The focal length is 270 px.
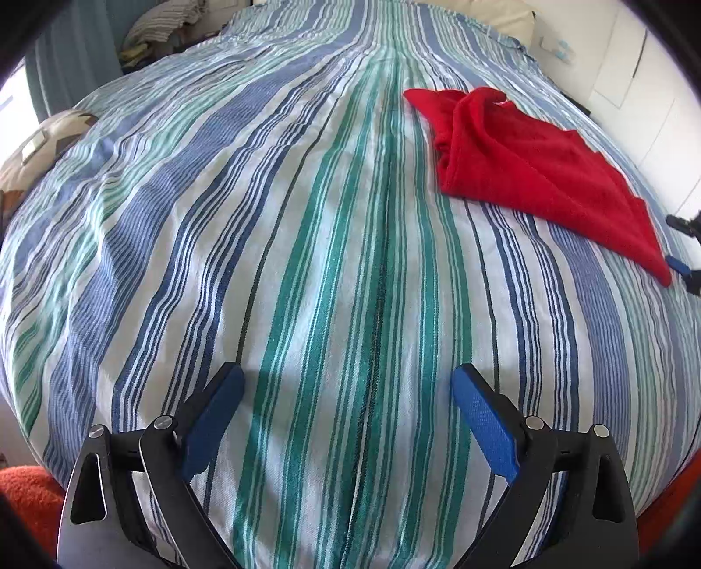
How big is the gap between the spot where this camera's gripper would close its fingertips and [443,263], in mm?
70

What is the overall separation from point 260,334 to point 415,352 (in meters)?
0.066

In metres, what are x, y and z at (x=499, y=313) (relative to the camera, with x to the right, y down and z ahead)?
(0.077, 0.012, 0.121)

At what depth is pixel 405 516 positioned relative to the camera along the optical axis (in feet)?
0.249

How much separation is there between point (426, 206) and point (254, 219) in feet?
0.332

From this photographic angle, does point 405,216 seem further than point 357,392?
Yes

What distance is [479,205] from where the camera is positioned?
0.161 m

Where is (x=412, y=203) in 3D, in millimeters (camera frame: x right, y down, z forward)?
(39, -52, 154)

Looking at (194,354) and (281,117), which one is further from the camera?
(281,117)

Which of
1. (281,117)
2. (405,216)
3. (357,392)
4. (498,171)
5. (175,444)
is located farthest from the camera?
(281,117)

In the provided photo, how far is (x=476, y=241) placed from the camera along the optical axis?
14.4 cm

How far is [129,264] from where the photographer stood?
11.8 cm

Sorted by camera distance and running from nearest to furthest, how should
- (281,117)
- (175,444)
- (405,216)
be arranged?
(175,444) → (405,216) → (281,117)

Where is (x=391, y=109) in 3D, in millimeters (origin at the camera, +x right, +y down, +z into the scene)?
(44, -178, 223)

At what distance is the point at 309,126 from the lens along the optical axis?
0.193 meters

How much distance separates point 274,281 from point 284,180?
7.2 cm

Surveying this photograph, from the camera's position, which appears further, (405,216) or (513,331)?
(405,216)

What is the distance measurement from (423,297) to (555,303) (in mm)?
87

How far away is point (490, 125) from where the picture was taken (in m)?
0.202

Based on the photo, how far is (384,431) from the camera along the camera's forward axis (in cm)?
9.4

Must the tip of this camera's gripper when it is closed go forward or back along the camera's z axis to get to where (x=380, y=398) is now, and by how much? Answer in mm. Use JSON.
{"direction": "back", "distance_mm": 30}

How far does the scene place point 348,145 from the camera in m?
0.180

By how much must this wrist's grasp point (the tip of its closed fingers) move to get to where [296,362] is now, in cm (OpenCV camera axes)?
(-2.0, -0.5, -2.6)

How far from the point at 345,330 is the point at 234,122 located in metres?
0.213

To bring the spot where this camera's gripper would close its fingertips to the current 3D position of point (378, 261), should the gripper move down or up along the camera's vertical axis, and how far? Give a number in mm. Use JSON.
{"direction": "up", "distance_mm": 49}

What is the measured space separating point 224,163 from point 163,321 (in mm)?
118

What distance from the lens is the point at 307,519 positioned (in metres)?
0.074
